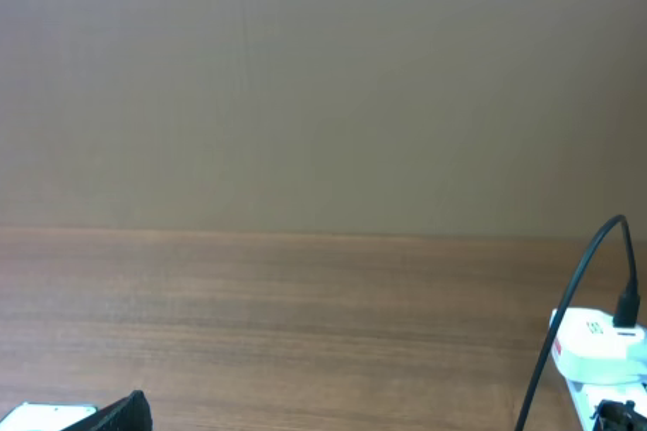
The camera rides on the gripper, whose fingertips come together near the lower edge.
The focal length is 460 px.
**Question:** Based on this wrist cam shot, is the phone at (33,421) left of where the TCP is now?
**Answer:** Yep

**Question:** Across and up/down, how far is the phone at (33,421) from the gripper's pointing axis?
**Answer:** Move the gripper 246 mm to the left and 175 mm down.

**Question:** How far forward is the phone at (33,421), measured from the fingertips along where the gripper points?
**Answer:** Roughly 174 mm ahead of the tips.

